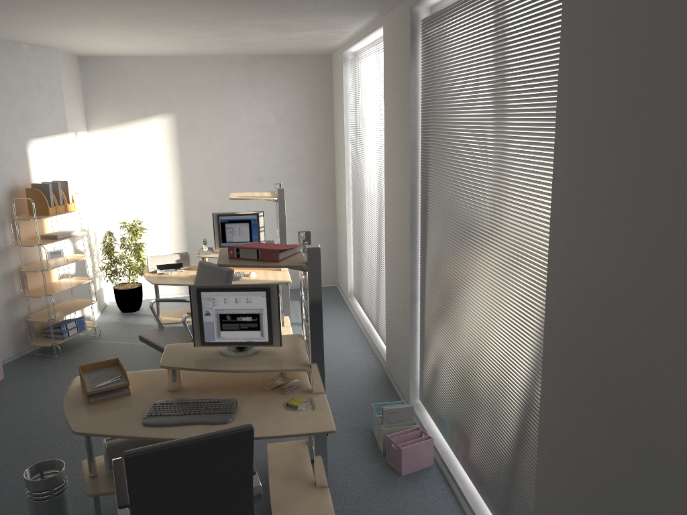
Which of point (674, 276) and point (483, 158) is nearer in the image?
point (674, 276)

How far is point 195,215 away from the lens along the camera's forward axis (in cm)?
758

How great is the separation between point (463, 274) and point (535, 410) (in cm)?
101

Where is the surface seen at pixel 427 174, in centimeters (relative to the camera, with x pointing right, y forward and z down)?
(57, 404, -57)

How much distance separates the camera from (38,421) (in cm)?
459

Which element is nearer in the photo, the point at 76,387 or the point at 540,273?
the point at 540,273

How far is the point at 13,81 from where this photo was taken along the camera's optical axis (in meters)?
5.69

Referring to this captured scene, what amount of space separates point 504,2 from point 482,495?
2.61 m

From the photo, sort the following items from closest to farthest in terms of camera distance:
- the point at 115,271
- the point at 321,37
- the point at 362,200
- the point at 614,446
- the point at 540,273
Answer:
the point at 614,446 < the point at 540,273 < the point at 321,37 < the point at 362,200 < the point at 115,271

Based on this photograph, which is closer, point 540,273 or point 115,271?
point 540,273

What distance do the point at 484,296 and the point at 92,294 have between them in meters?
5.26

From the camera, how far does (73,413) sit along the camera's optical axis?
3160 millimetres

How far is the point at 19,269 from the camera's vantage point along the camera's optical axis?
5.85 m

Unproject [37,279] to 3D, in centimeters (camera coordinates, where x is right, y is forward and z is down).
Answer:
(-308, 599, 23)

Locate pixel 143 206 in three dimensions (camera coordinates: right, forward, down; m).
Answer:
(-2.51, 7.45, -0.63)

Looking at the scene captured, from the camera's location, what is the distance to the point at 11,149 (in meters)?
5.69

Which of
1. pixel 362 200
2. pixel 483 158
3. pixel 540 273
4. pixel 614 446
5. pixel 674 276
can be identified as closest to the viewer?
pixel 674 276

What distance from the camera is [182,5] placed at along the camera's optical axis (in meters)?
4.01

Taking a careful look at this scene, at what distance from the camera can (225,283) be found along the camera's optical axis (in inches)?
190

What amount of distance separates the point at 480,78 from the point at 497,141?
0.39m

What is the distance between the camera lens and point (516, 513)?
2.94 metres

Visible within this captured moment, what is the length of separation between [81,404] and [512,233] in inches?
96.8

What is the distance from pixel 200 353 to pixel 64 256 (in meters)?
3.46
